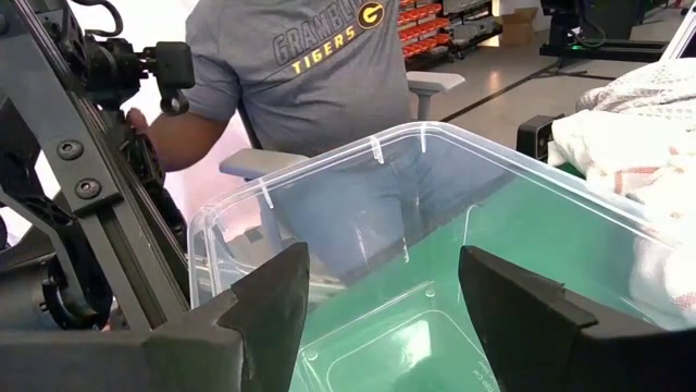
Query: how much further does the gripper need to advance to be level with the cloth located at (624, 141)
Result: 23.4 cm.
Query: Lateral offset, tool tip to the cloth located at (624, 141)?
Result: For the cloth located at (624, 141): 25.4 cm right.
